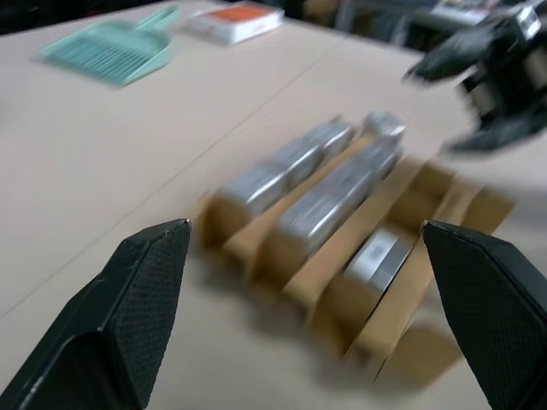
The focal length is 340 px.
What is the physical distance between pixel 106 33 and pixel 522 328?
0.634m

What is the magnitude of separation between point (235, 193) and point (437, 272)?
0.144 metres

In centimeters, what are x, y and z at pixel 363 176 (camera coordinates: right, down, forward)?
(6.7, -2.2, 25.1)

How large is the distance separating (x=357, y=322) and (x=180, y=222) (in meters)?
0.129

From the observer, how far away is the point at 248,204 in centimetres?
21.1

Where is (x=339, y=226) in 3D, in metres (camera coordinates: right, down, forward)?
(0.044, 0.014, 0.224)

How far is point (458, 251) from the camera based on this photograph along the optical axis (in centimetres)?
8.3

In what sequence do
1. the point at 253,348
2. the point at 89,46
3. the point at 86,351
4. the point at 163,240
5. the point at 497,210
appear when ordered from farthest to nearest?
the point at 89,46 > the point at 497,210 > the point at 253,348 > the point at 163,240 > the point at 86,351

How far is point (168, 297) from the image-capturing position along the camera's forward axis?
0.083m

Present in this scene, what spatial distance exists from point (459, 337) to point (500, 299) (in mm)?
20

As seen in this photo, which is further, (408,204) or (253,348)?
(408,204)

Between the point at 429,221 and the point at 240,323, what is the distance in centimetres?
13.3

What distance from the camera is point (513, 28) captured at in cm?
20.8

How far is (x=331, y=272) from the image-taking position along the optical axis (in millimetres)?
192

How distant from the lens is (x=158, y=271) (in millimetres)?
76

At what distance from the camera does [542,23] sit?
8.09 inches

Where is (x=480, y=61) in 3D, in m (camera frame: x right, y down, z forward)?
(0.137, -0.097, 0.220)

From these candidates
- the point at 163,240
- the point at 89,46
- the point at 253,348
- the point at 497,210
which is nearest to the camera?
the point at 163,240

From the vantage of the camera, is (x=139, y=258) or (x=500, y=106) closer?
(x=139, y=258)

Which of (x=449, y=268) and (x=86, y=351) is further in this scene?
(x=449, y=268)

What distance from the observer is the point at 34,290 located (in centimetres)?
20.6

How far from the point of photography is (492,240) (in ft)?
0.249

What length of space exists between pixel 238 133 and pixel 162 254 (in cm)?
30.7
